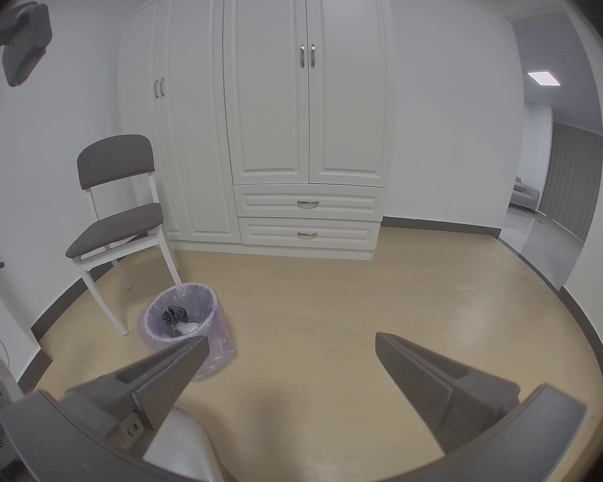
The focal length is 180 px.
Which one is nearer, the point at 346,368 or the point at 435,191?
the point at 346,368

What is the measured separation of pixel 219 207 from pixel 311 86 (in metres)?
0.782

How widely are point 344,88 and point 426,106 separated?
92.4cm

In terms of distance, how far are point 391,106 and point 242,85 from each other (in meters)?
0.691

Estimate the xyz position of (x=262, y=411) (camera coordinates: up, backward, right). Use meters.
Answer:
(-0.491, -0.399, -0.105)

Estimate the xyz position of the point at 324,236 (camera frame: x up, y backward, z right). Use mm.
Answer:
(26, -1024, 128)

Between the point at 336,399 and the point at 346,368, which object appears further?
the point at 346,368

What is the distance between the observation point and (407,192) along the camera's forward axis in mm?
1387

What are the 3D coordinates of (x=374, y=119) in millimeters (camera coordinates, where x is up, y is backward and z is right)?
(551, -720, 338)

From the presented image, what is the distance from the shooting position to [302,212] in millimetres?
958

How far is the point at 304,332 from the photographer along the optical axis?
2.174 feet

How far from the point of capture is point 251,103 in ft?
2.361

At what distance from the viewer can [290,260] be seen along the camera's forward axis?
1093mm

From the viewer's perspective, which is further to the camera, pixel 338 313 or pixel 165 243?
pixel 338 313

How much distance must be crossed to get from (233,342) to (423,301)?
87.2cm

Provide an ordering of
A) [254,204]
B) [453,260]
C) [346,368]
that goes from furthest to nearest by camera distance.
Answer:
1. [453,260]
2. [254,204]
3. [346,368]

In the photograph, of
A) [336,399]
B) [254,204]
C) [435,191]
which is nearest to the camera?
[336,399]

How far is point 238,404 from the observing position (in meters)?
0.408

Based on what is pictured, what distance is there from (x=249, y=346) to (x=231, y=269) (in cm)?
50.9

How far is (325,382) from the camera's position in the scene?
48.8 centimetres

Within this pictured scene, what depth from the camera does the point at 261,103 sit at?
0.718 metres

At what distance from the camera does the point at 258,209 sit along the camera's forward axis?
3.193 ft

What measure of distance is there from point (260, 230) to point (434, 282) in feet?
3.403
